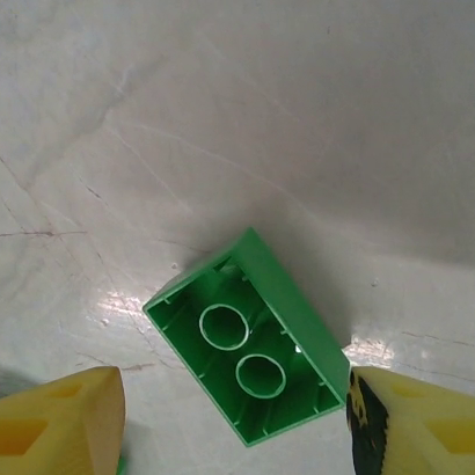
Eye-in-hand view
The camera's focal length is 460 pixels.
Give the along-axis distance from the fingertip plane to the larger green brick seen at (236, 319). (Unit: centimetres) 2.8 cm
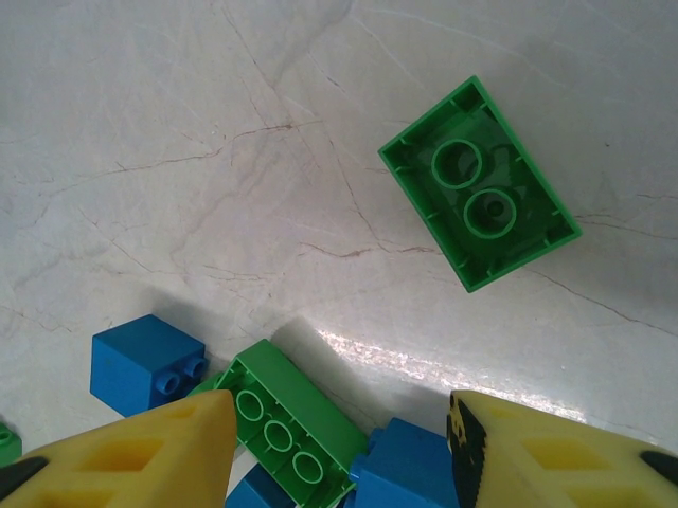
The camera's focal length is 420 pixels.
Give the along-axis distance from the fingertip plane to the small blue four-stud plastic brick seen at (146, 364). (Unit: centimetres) 6.9 cm
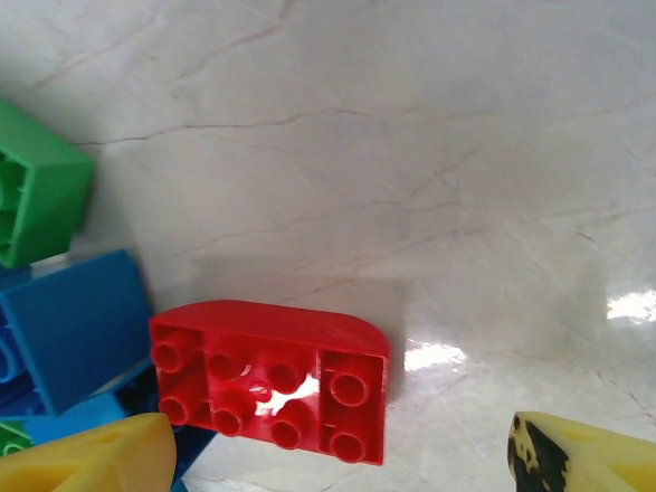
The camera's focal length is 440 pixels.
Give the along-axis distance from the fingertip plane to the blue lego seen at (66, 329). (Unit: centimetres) 2.3 cm
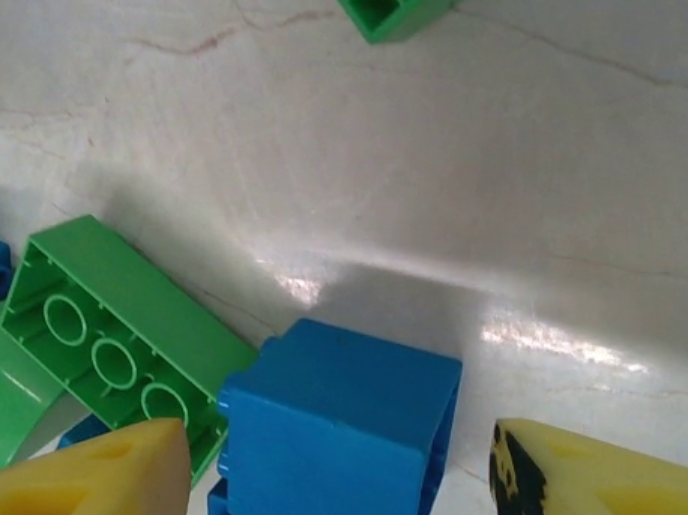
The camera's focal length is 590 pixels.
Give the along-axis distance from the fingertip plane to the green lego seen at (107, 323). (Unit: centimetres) 4.8 cm
